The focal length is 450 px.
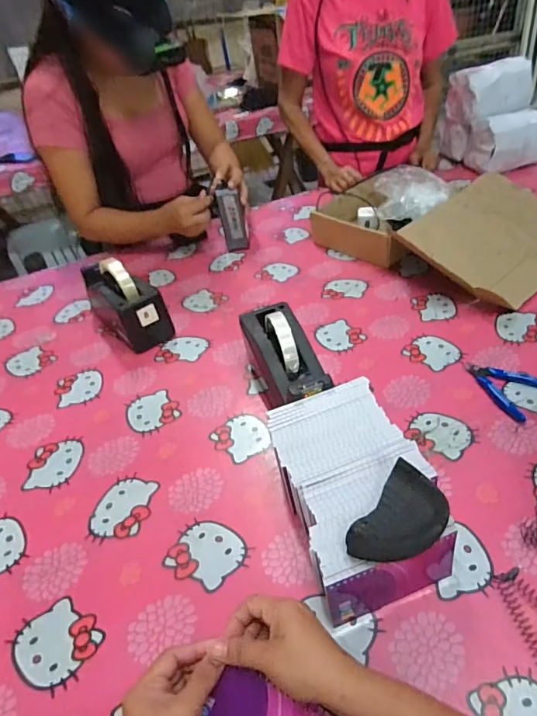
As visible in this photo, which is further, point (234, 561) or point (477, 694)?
point (234, 561)

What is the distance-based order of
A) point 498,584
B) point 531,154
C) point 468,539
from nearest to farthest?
point 498,584
point 468,539
point 531,154

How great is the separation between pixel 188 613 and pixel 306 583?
12.4cm

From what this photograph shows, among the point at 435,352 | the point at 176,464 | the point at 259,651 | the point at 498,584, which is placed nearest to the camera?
the point at 259,651

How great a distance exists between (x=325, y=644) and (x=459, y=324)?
1.835ft

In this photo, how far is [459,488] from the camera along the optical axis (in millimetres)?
499

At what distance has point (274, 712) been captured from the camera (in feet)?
1.124

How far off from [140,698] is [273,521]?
21.6 centimetres

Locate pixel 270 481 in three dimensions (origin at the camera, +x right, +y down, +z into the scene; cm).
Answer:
(0.5, 15.6, 54.9)

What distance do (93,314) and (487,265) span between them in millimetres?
757

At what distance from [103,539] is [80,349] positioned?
0.409m

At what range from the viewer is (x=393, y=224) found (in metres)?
0.977

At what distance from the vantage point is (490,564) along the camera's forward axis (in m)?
0.425

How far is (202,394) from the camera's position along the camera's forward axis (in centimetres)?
69.6

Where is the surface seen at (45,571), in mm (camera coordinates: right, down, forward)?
(-246, 242, 511)

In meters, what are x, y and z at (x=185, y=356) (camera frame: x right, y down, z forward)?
(-0.135, 0.002, 0.779)

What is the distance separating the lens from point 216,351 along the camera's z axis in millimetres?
776

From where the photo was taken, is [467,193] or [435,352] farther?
[467,193]

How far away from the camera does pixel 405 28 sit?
1.154m

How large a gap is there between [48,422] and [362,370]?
476 millimetres

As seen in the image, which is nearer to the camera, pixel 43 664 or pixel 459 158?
pixel 43 664

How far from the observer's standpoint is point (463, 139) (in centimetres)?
120.8

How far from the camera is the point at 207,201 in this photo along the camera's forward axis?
3.235 feet
